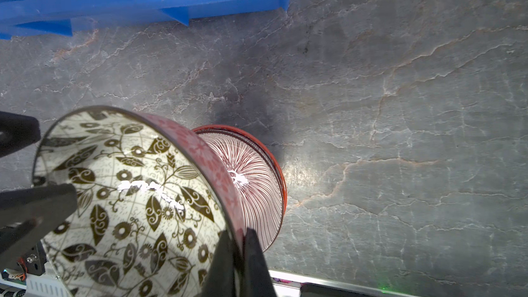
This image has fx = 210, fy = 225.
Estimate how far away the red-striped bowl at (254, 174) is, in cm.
16.2
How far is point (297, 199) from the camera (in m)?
0.240
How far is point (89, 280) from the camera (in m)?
0.122
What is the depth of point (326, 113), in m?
0.217
